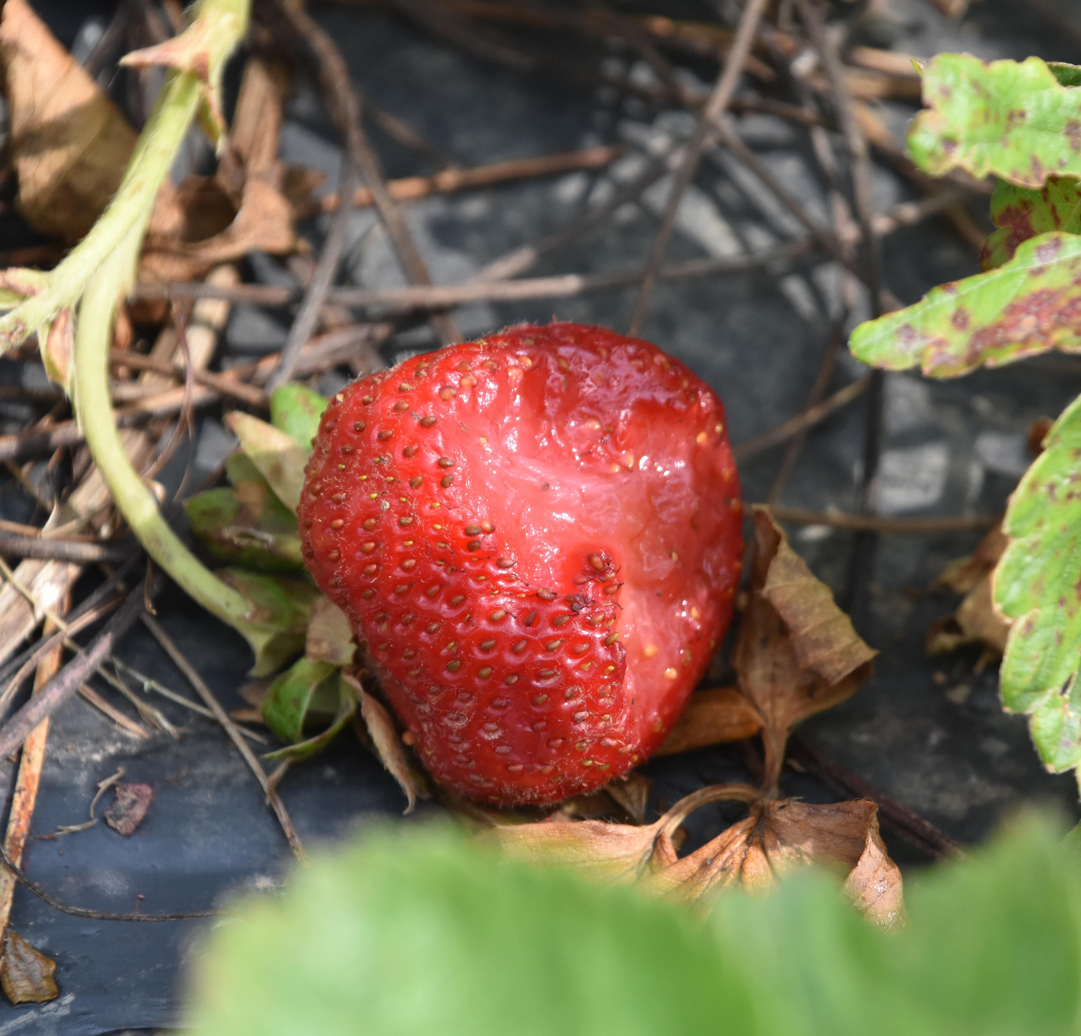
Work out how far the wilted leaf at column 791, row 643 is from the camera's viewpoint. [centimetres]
10.6
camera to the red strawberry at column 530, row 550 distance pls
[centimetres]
9.7
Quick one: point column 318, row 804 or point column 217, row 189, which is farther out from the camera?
point column 217, row 189
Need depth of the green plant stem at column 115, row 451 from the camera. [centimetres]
10.6
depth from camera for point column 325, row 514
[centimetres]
9.7
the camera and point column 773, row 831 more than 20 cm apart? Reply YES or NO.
NO
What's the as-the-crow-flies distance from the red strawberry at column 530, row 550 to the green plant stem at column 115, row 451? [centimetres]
3.2
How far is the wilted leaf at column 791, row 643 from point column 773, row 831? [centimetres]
1.4
